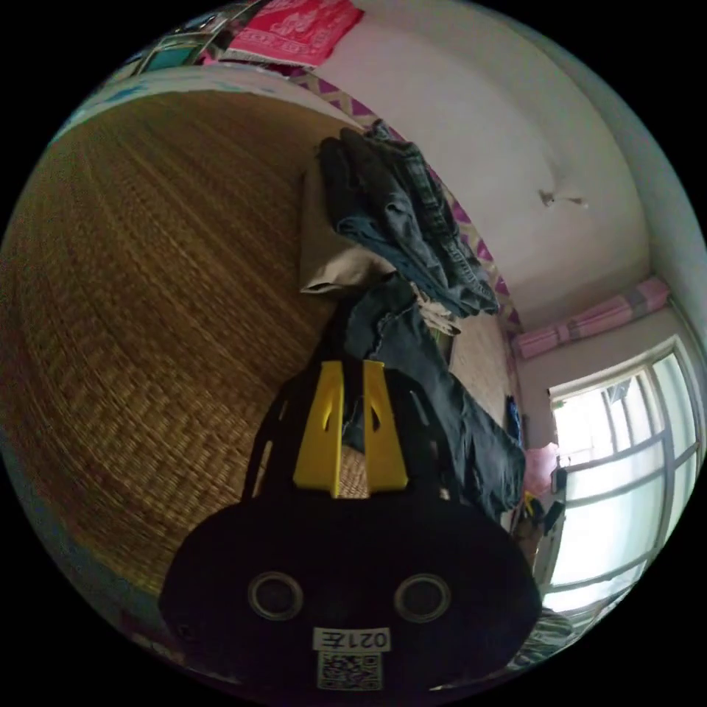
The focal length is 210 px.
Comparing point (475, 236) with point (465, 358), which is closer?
point (465, 358)

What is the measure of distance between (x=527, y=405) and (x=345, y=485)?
7.777 ft

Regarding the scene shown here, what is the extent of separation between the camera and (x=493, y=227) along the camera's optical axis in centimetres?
153.2

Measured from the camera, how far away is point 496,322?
170.4 cm

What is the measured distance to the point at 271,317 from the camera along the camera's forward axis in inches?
8.26

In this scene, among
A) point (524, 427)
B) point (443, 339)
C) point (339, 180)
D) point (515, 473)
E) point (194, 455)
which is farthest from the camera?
point (524, 427)

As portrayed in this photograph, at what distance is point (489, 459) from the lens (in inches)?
22.44

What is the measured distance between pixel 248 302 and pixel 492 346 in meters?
1.360

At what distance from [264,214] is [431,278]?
0.983 feet

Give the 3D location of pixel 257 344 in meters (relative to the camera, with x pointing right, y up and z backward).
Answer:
(-0.098, 0.017, -0.192)

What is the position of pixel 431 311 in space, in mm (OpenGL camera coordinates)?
(160, 107, -425)

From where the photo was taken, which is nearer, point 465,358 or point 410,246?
point 410,246

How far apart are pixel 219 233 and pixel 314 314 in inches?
6.19

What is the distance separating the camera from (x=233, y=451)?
0.479 feet

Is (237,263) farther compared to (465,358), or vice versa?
(465,358)

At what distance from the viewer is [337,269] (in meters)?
0.238

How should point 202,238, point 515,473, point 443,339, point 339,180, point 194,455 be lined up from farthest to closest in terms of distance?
point 515,473 > point 443,339 > point 339,180 > point 202,238 > point 194,455

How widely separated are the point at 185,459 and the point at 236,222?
266 millimetres

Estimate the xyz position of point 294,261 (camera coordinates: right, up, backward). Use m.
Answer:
(-0.083, 0.132, -0.252)

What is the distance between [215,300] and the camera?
170 millimetres

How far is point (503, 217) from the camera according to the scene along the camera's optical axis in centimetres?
141.2

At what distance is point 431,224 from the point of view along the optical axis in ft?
0.849

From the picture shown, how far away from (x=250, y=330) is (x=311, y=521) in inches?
7.37
